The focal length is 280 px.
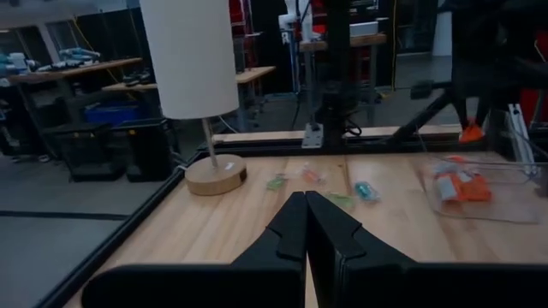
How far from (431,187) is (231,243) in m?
0.382

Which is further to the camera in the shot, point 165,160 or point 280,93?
point 280,93

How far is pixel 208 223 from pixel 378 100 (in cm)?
364.3

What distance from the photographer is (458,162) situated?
0.556 meters

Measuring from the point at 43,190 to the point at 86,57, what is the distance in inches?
68.48

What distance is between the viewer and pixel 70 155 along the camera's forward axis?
8.647ft

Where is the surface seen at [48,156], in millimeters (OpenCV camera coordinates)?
(-2696, -4, 3252)

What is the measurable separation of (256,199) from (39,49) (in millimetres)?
4225

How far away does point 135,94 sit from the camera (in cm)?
312.8

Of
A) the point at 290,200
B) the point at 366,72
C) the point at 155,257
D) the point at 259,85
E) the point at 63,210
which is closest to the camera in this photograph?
the point at 290,200

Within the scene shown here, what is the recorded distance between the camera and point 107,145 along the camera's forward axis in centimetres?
255.5

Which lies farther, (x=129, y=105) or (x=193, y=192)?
(x=129, y=105)

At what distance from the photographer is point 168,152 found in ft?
7.924

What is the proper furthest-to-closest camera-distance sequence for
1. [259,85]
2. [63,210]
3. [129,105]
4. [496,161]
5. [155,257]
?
[259,85]
[129,105]
[63,210]
[496,161]
[155,257]

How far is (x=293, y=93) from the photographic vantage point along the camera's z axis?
3.672 meters

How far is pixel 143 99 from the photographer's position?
10.037 ft

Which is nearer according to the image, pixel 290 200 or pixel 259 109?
pixel 290 200

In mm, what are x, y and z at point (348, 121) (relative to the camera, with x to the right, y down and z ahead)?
(183, -88, 702)

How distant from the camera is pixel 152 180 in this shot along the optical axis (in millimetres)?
2508

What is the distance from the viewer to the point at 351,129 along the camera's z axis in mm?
731

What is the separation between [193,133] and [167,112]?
114.04 inches

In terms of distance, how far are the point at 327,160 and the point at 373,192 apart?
0.174 meters

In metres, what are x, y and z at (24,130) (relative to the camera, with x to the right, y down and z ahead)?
(-2.855, -0.296, 3.117)
